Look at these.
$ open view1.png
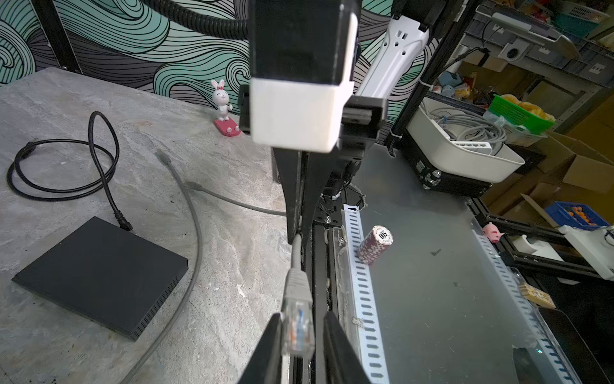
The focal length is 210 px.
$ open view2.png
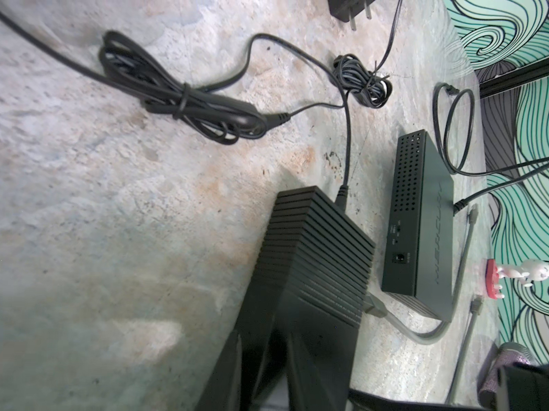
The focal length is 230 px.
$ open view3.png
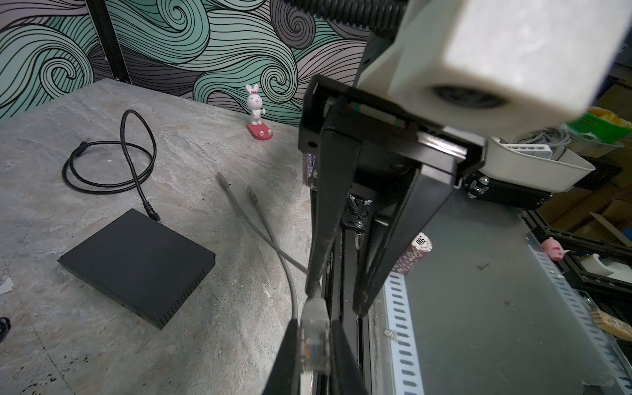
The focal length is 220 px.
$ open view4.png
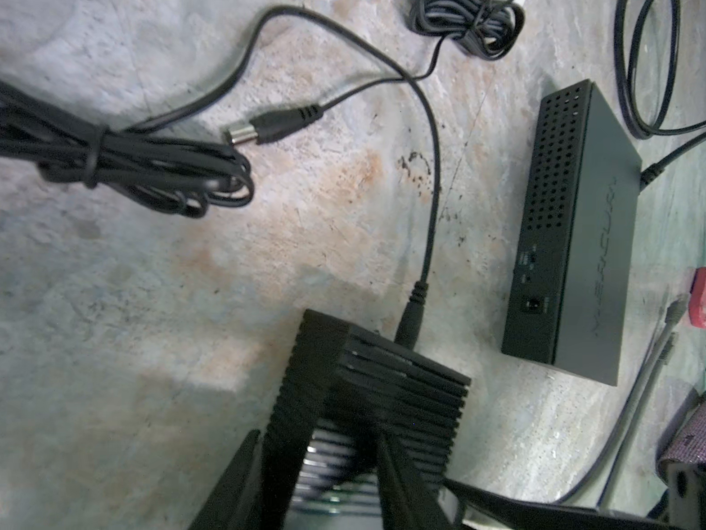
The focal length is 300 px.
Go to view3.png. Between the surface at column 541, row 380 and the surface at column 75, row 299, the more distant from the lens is the surface at column 541, row 380.
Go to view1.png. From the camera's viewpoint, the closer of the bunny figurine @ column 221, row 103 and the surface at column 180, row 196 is the surface at column 180, row 196.
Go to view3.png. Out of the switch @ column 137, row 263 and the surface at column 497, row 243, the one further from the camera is the surface at column 497, row 243.
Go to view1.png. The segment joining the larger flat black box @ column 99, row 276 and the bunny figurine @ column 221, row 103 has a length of four hundred thirty-five millimetres.
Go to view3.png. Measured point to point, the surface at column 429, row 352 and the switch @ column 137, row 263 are four hundred twenty-three millimetres apart.
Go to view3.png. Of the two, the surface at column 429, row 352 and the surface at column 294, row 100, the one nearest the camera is the surface at column 429, row 352.
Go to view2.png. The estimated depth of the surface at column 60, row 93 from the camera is seventy-four millimetres.
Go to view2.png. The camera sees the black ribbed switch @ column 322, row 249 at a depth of one hundred twelve millimetres.
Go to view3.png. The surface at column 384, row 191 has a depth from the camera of one hundred forty-six millimetres.
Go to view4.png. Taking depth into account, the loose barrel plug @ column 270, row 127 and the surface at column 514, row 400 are two hundred three millimetres apart.
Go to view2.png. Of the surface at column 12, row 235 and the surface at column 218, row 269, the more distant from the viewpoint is the surface at column 218, row 269.
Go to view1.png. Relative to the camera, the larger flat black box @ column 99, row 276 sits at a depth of two hundred seventy-nine millimetres.
